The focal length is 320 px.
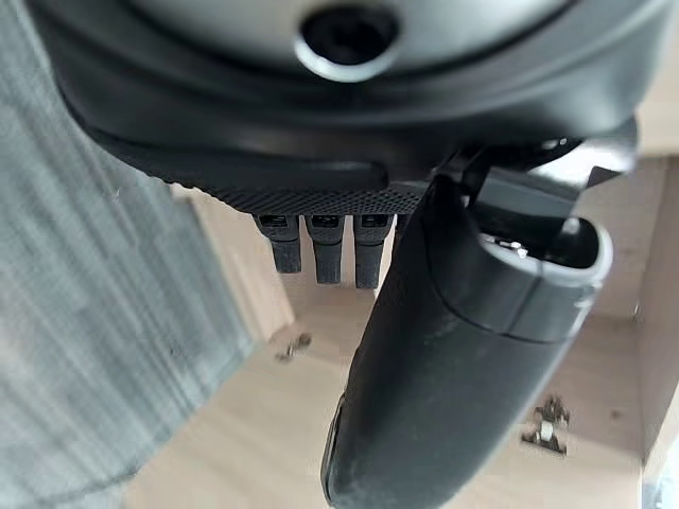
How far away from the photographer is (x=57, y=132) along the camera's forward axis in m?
0.51

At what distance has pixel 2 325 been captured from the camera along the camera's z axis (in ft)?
1.56

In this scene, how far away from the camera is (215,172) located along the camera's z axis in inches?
2.43

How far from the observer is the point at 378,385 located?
6.2cm

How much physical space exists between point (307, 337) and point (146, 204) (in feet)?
1.33

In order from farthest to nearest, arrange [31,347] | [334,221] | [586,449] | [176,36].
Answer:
1. [31,347]
2. [586,449]
3. [334,221]
4. [176,36]

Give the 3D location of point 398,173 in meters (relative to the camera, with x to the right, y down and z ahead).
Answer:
(0.008, -0.018, 0.063)

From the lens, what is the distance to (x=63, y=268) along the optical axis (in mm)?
530

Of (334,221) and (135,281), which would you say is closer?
(334,221)

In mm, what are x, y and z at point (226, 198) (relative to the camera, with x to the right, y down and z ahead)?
(-36, -19, 90)

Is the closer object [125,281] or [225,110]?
[225,110]

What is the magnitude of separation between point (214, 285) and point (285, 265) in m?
0.66

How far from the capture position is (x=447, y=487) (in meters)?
0.07

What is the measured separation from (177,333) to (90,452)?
0.811 feet

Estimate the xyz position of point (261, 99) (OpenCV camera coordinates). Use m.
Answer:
(-0.014, -0.026, 0.050)

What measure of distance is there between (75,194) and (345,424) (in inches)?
26.41

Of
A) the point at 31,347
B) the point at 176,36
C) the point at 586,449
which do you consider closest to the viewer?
the point at 176,36

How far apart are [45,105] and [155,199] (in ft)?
0.67

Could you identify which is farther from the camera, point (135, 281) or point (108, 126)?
point (135, 281)

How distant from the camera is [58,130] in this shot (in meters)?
0.51

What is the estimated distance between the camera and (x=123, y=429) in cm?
63.0

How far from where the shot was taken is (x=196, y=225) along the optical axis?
701mm

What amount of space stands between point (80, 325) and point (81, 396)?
0.13m
